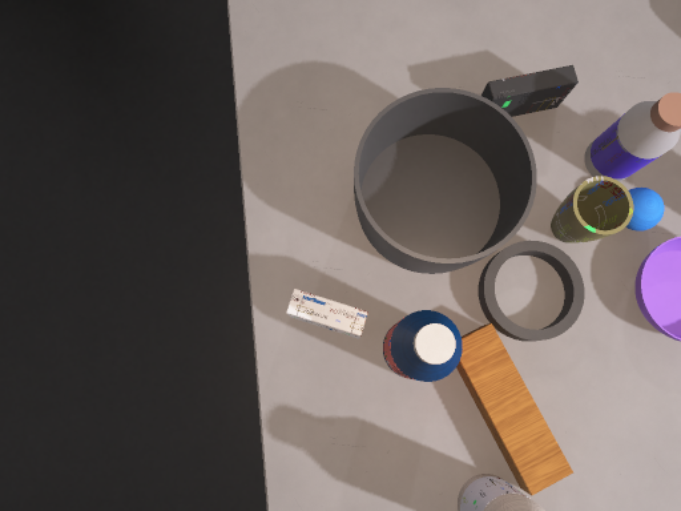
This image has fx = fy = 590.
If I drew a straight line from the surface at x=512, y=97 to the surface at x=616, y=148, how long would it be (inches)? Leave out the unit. 4.2
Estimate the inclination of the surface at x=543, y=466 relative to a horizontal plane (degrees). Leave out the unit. 0
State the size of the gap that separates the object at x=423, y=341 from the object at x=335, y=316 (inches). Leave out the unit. 0.9
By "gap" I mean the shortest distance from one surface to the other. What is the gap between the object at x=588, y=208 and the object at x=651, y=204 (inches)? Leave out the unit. 0.9
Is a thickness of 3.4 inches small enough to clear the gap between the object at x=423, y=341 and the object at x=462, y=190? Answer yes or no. no
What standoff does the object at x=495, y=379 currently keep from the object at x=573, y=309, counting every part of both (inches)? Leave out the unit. 0.3
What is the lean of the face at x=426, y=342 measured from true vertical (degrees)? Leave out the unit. 90
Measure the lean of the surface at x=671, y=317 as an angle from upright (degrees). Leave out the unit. 90
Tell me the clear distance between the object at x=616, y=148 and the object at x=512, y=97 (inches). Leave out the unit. 2.0
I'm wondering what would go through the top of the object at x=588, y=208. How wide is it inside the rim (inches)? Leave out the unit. 1.8
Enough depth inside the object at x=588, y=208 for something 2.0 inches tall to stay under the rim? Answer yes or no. yes
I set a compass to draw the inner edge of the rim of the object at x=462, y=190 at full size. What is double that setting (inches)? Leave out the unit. 6.0
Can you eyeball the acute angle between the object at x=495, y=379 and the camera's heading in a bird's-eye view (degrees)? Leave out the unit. 28
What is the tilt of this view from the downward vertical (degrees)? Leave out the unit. 10
